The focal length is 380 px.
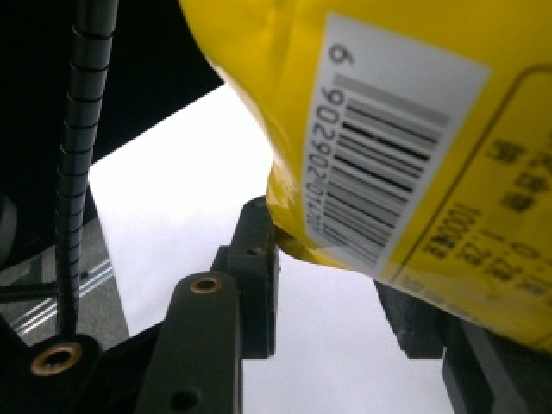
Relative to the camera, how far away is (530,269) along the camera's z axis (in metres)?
0.053

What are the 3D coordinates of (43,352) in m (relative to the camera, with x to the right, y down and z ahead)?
(-0.038, 0.024, 0.063)

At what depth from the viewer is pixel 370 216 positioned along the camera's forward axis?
6.6 cm

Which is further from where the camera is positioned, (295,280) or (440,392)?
(295,280)

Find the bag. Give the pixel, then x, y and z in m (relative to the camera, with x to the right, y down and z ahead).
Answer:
[449,130], at (0.020, -0.009, 0.043)

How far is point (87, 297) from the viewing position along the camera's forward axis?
4.139ft

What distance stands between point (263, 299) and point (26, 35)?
1.040 metres

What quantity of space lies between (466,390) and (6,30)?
1079 mm

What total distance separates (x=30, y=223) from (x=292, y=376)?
130.4 centimetres

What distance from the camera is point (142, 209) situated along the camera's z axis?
1.097 feet

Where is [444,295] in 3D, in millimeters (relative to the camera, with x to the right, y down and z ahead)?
(28, 15, 61)

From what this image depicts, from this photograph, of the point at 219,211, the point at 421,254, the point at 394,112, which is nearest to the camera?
the point at 394,112

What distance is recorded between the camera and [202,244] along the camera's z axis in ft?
0.933

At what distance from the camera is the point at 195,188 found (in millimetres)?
326

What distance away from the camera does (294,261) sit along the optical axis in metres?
0.246

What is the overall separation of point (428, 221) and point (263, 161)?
265mm

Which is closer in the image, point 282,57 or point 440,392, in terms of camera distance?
point 282,57

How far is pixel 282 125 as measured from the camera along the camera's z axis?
0.064 m
